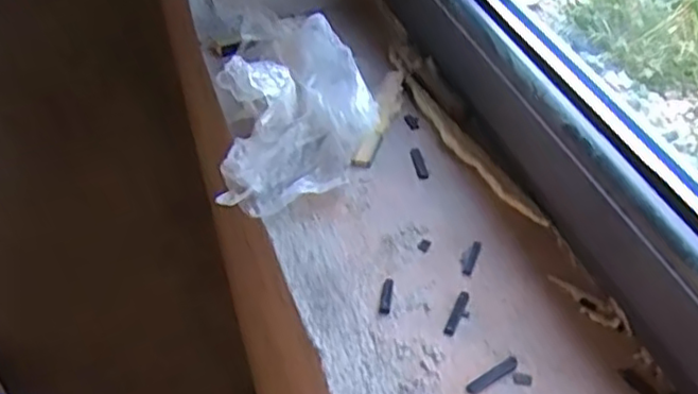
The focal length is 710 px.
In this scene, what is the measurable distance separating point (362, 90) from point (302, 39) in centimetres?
10.7

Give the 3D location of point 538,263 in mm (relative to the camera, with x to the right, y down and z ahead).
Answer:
(158, 56, 591)

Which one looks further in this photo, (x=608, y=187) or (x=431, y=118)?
(x=431, y=118)

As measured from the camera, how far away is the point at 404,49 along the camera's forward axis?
31.92 inches

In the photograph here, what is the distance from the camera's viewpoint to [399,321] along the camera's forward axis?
55.6 centimetres

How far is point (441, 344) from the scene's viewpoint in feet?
1.769

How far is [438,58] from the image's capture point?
0.802m

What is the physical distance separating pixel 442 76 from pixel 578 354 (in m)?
0.368

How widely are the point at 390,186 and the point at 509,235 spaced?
12.1 cm

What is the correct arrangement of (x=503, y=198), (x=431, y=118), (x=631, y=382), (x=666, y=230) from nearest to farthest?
(x=666, y=230), (x=631, y=382), (x=503, y=198), (x=431, y=118)

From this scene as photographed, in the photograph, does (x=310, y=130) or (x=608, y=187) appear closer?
(x=608, y=187)

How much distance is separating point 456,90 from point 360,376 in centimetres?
36.3

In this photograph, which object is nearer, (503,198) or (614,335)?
(614,335)

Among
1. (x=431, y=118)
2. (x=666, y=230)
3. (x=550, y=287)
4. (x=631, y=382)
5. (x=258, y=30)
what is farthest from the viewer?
(x=258, y=30)

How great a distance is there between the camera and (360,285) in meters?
0.580

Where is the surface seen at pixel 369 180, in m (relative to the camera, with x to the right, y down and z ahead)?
(0.020, -0.016, 0.674)

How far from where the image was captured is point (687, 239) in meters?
0.449

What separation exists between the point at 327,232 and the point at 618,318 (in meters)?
0.252

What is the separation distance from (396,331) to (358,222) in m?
0.125

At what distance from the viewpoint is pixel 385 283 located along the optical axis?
22.92 inches

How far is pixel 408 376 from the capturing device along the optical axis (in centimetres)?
51.9

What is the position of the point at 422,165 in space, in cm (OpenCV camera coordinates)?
(7.1, -3.0, 68.4)

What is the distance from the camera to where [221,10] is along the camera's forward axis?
0.850m
